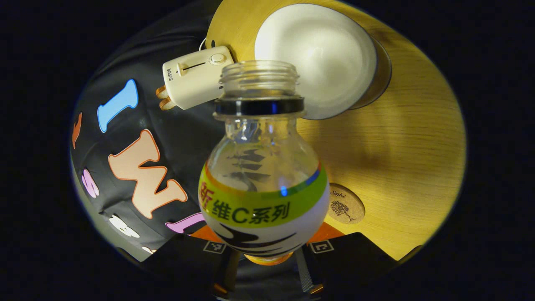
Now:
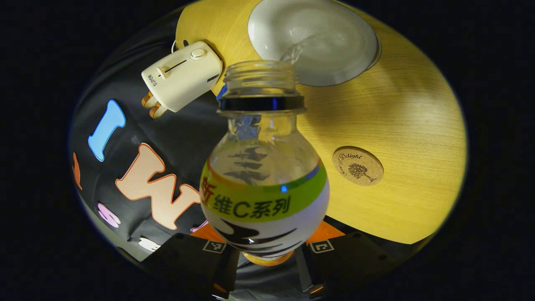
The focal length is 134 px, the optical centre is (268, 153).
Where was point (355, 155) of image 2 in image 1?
[339, 194]
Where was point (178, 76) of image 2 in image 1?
[194, 77]
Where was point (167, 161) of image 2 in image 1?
[163, 153]
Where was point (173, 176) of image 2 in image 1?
[164, 169]
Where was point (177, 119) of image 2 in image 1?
[183, 116]
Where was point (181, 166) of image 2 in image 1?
[175, 162]
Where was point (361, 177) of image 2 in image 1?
[342, 215]
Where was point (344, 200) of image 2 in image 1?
hidden
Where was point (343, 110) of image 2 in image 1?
[337, 146]
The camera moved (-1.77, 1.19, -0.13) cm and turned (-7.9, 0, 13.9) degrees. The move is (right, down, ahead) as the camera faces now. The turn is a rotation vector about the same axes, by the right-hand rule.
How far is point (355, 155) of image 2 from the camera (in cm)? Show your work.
Same point in image 1: (339, 194)
Lens distortion: too large to triangulate
Estimated depth ≈ 16.6 cm
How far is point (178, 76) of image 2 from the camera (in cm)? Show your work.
Same point in image 1: (194, 77)
Lens distortion: too large to triangulate
Estimated depth ≈ 21.3 cm
